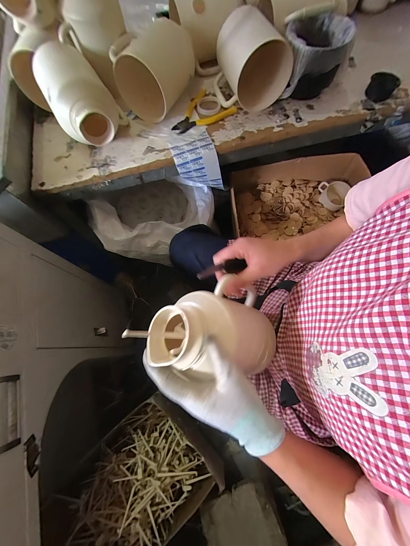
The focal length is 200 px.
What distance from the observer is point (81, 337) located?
583 mm

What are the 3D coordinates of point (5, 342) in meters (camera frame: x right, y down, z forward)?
(-0.355, 0.125, 0.365)

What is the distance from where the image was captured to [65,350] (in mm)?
503

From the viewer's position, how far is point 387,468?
0.588ft

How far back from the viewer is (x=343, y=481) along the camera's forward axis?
9.78 inches

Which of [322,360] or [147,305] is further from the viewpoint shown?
[147,305]

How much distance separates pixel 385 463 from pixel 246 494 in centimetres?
58.3

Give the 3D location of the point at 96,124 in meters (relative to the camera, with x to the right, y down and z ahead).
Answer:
(-0.236, -0.324, 0.451)

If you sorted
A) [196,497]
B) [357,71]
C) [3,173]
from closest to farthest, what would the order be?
1. [3,173]
2. [196,497]
3. [357,71]

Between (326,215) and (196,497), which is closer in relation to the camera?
(196,497)

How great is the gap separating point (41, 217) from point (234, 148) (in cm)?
52.7

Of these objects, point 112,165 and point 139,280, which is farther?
point 139,280

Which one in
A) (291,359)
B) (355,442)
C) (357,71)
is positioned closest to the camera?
(355,442)

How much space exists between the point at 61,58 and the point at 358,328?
0.723 meters

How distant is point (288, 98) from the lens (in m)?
0.547

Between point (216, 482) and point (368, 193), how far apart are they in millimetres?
664

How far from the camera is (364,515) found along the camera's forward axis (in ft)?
0.718

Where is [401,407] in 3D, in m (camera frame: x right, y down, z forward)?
(0.164, 0.113, 0.170)

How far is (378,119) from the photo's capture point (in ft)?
1.780

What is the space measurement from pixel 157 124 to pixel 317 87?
0.420 meters

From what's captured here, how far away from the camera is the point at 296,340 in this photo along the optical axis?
1.049ft

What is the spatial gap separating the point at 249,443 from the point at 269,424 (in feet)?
0.110

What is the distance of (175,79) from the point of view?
0.745m
